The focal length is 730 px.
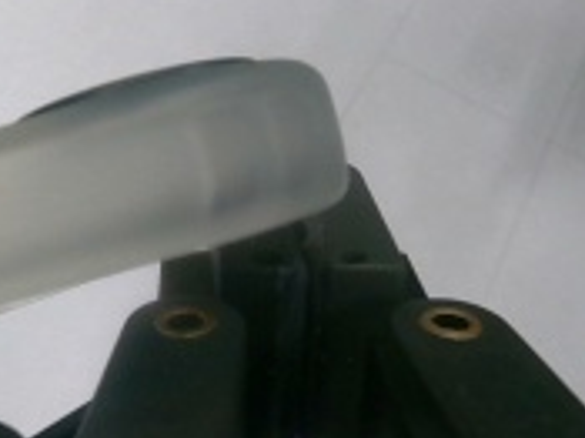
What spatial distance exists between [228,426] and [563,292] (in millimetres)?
284

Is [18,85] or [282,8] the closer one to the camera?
[18,85]

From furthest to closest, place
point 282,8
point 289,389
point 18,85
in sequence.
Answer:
point 282,8 > point 18,85 > point 289,389

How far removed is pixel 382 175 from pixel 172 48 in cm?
11.6

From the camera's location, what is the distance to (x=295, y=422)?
0.303 ft

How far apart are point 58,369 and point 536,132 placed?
0.823 feet

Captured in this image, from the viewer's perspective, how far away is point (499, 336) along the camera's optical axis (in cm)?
8.2

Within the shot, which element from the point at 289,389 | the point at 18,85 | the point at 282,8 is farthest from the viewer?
the point at 282,8

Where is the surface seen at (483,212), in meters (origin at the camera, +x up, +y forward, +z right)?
(0.002, 0.335, 0.084)

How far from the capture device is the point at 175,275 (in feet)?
0.312

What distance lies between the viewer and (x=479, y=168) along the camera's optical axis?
348mm

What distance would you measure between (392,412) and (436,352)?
11 millimetres

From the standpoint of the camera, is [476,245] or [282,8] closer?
[476,245]

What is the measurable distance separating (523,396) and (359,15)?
1.102 feet

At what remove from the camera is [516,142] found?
1.185 feet

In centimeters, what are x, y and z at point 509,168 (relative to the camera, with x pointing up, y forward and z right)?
(2.3, 35.2, 10.1)

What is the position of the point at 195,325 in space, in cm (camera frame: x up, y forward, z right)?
(-1.3, 8.5, -1.2)

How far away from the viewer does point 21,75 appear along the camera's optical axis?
32.1 cm

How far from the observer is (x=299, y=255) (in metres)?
0.094

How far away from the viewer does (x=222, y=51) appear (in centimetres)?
35.3

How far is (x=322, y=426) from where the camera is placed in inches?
3.58

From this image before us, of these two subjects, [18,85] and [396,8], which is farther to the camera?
[396,8]

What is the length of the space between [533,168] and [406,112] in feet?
0.214
